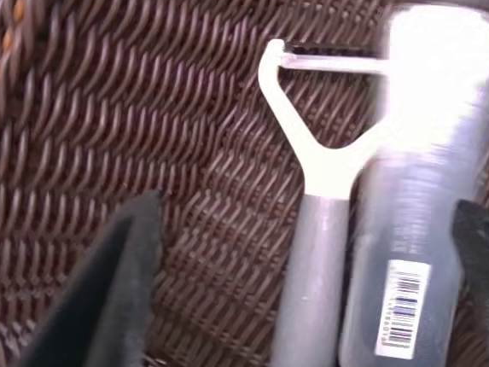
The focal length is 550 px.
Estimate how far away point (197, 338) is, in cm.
24.9
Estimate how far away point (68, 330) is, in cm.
9.0
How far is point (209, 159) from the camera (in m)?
0.24
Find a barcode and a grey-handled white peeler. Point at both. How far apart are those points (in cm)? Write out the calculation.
Barcode: pixel (404, 298), depth ~ 18.6 cm
Grey-handled white peeler: pixel (310, 265), depth ~ 20.0 cm
Offset in the image plane ~ 3.2 cm
Depth offset = 20.0 - 18.6 = 1.4 cm
Distance = sqrt(offset in the image plane**2 + depth offset**2) = sqrt(3.2**2 + 1.4**2) = 3.5 cm
